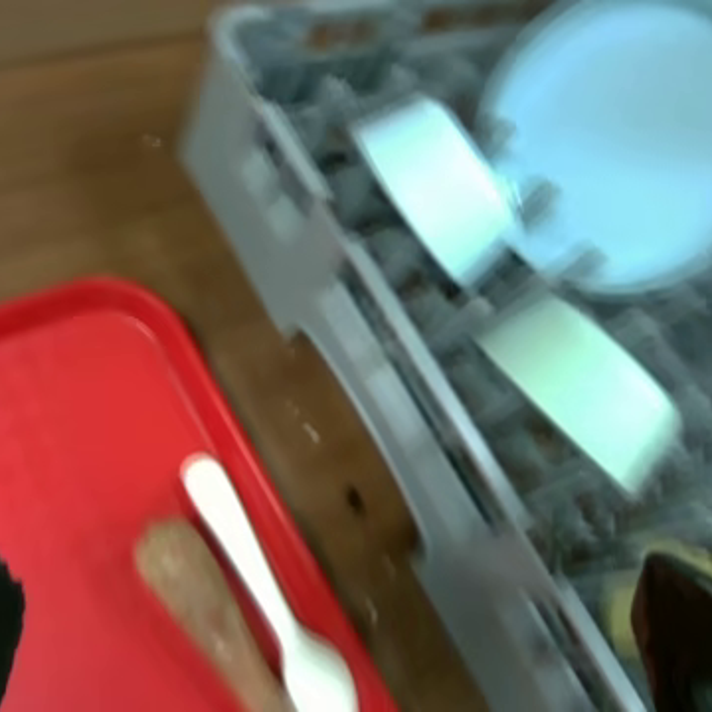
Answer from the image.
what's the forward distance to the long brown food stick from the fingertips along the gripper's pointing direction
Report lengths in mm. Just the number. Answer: 157
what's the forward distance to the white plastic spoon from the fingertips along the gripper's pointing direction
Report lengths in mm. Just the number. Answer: 147
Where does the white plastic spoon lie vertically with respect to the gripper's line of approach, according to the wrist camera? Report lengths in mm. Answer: down 208
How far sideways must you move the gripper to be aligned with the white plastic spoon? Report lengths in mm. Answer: left 5
